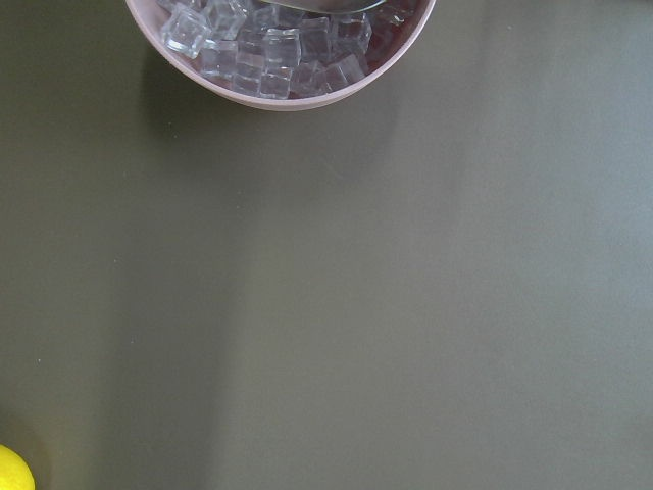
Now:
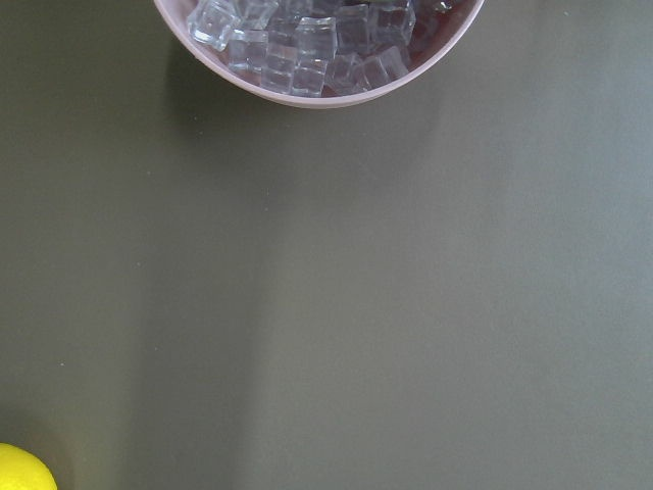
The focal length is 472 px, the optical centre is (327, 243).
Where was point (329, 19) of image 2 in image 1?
[293, 30]
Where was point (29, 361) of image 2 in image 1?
[6, 357]
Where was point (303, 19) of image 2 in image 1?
[269, 30]
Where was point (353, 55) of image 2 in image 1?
[316, 63]
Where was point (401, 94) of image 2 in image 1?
[362, 100]
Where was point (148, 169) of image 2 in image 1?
[124, 171]
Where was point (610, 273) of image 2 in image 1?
[556, 262]
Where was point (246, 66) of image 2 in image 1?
[217, 73]
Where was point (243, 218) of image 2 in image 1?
[216, 216]
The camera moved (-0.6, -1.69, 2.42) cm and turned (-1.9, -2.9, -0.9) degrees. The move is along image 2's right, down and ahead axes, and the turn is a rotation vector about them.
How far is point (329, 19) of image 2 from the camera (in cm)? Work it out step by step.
Same point in image 1: (293, 30)
Lens distortion: small
Without the rotation = (293, 30) rotated by (1.9, 2.9, 0.9) degrees = (320, 11)
Parallax in x = 320 - 329 = -9 px, too small to triangulate
Depth by eye ≈ 29.5 cm
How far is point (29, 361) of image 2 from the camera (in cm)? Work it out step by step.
Same point in image 1: (6, 357)
Lens distortion: small
Without the rotation = (6, 357) rotated by (1.9, 2.9, 0.9) degrees = (40, 333)
Parallax in y = 333 - 361 = -28 px
Pixels from centre = 333 - 243 = 90 px
Depth = (focal length × move down - pixels from centre × move ahead) / parallax = (472 × (-1.69) - 90 × 2.42) / (-28) = (-797.68 - 217.8) / (-28) = -1015.48 / (-28) = 36.3 cm
